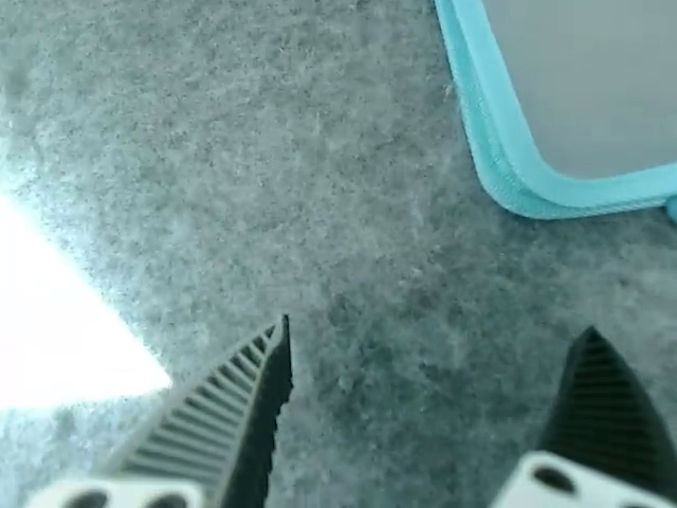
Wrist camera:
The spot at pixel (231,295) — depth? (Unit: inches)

The spot at pixel (231,295) is at a depth of 6.4 inches.

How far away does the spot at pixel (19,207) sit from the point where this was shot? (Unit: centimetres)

The spot at pixel (19,207) has a depth from the camera of 18.6 centimetres.

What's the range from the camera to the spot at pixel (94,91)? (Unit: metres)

The depth of the spot at pixel (94,91) is 0.201 metres.

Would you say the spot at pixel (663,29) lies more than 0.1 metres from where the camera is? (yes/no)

Yes

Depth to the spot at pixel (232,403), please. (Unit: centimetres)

The range from the camera to the spot at pixel (232,403) is 9.3 centimetres.

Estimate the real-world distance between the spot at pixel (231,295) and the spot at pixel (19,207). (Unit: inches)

The Euclidean distance from the spot at pixel (231,295) to the spot at pixel (19,207) measures 3.8 inches.

